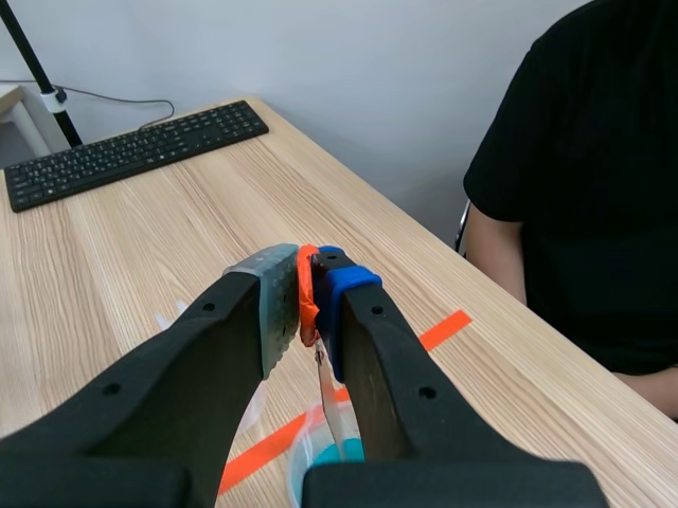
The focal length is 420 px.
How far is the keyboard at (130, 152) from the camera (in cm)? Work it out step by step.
True span: about 41.6 cm
Edges: (7, 191), (256, 113)
Span in pixels = sqrt((256 - 7)^2 + (191 - 113)^2) = 261 px
Depth = focal length * true span / span in pixels = 420 * 41.6 / 261 = 66.9 cm
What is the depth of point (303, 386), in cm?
41.3
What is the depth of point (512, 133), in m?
0.539
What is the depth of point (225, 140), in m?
0.722
